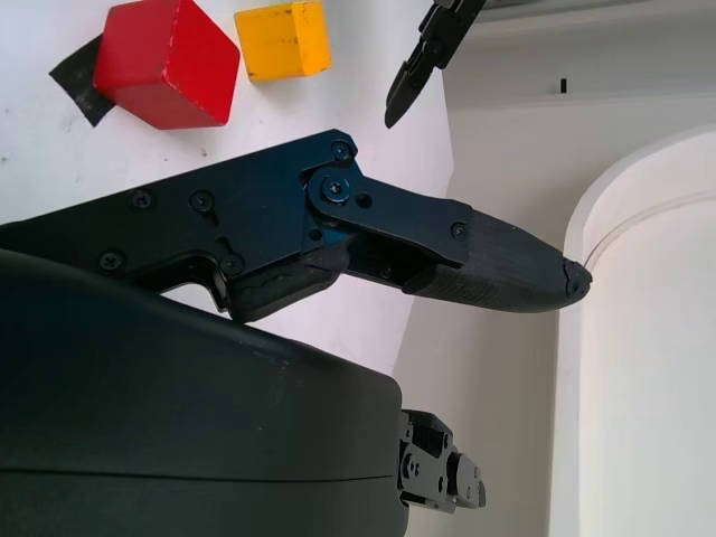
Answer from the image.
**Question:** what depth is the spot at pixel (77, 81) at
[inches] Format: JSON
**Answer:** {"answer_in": 8.5}

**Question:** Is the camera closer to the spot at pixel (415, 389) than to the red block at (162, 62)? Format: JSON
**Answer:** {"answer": false}

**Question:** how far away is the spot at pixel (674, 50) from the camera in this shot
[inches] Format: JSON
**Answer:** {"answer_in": 46.9}

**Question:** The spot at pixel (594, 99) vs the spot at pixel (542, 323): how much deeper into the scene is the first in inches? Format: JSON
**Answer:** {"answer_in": 14.2}

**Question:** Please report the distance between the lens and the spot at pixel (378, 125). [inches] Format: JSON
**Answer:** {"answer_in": 23.6}

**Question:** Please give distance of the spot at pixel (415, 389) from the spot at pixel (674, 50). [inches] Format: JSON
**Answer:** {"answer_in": 47.1}

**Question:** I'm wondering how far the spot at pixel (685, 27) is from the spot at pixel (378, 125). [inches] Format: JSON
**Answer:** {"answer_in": 48.3}

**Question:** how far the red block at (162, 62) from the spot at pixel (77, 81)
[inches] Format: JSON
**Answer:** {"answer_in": 1.9}

